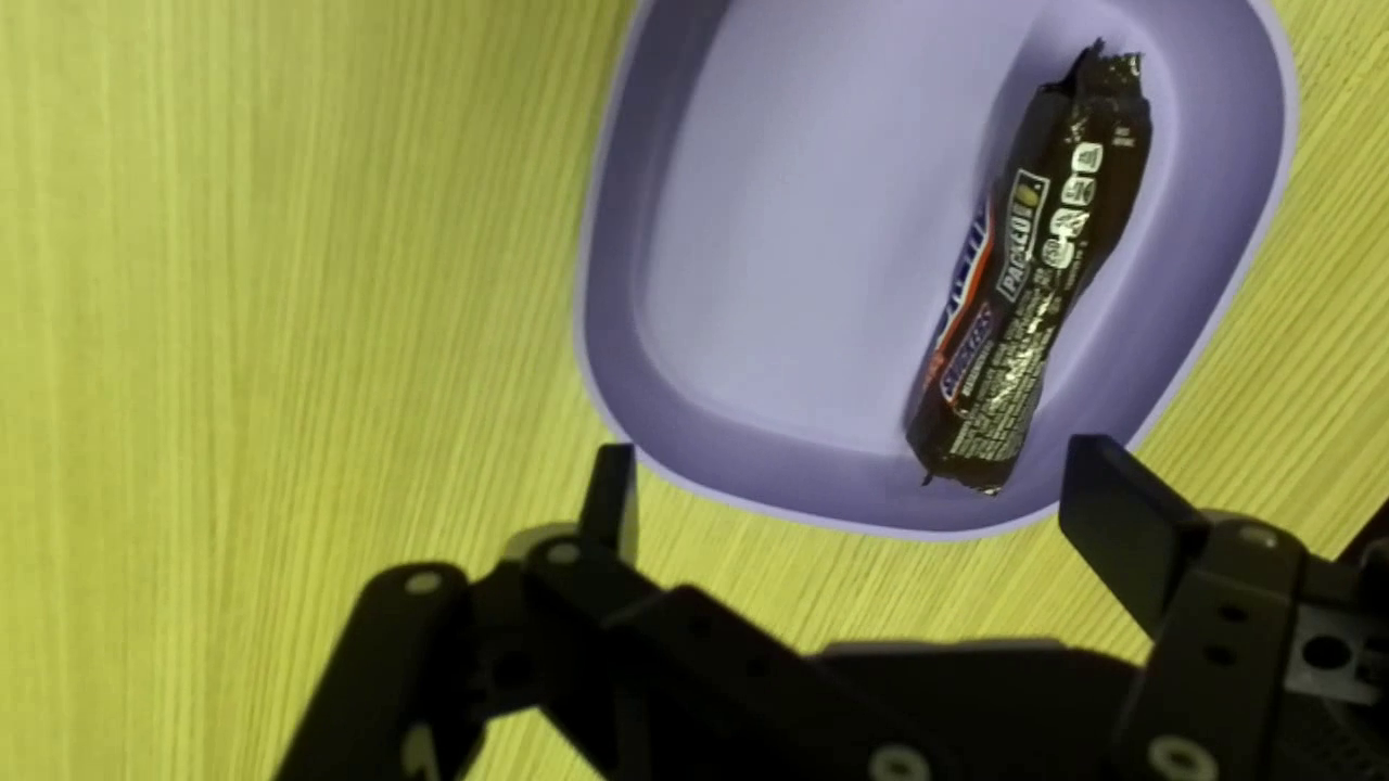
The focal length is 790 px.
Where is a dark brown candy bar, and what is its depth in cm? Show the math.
Location: (1058, 202)
Opposite edges: (930, 478), (1127, 54)
Size in the image = sqrt((1127 - 930)^2 + (478 - 54)^2) = 468 px
True size: about 13.4 cm
Distance from the camera = focal length * true size / size in the image = 790 * 13.4 / 468 = 22.6 cm
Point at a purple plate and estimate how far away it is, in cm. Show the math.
Location: (807, 131)
Opposite edges: (580, 269), (1246, 269)
Size in the image = 1246 - 580 = 666 px
True size: about 18.8 cm
Distance from the camera = focal length * true size / size in the image = 790 * 18.8 / 666 = 22.3 cm
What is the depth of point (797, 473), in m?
0.275
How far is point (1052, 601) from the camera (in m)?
0.318
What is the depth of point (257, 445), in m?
0.275
